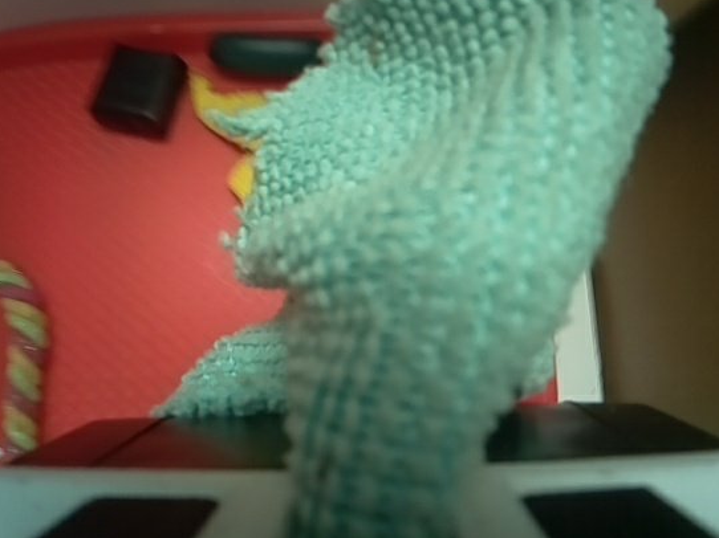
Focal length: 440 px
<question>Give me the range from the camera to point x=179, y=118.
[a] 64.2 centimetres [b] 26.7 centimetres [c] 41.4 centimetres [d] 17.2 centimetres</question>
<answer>b</answer>
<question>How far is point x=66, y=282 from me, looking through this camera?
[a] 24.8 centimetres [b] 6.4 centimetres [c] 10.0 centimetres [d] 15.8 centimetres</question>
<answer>a</answer>
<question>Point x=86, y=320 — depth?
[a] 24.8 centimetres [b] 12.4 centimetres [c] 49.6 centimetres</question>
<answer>a</answer>
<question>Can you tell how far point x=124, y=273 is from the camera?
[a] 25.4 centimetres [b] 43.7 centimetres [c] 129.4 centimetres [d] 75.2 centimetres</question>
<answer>a</answer>
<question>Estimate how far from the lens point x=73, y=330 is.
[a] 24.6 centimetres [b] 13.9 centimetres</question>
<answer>a</answer>
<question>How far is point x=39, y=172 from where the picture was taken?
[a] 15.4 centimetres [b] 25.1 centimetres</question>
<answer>b</answer>
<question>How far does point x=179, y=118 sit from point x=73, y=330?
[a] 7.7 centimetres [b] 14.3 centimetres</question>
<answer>b</answer>
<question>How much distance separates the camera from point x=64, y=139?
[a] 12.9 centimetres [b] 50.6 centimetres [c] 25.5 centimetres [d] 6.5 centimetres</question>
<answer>c</answer>
